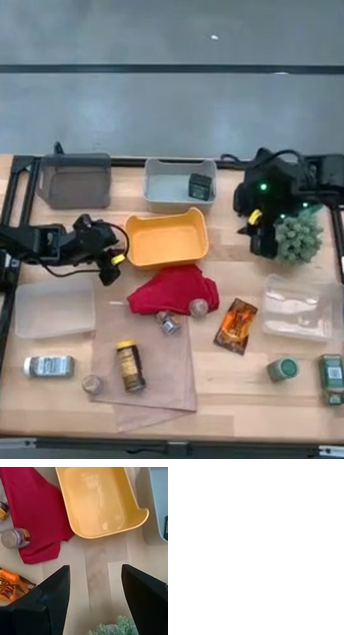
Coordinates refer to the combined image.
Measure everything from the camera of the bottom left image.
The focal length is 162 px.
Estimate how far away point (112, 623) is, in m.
0.33
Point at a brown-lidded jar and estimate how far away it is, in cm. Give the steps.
Position in the image: (16, 538)
Opposite edges: (0, 538), (30, 538)
Size in pixels = 30 − 0 = 30 px
Real size ≈ 5.5 cm
Distance from the camera = focal length × real size ÷ size in pixels = 162 × 5.5 ÷ 30 = 29.7 cm
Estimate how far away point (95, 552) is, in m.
0.35
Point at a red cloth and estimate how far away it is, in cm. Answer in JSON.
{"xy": [33, 505], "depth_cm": 32.4}
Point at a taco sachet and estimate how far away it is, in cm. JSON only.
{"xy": [3, 587], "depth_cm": 32.9}
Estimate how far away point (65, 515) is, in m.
0.34
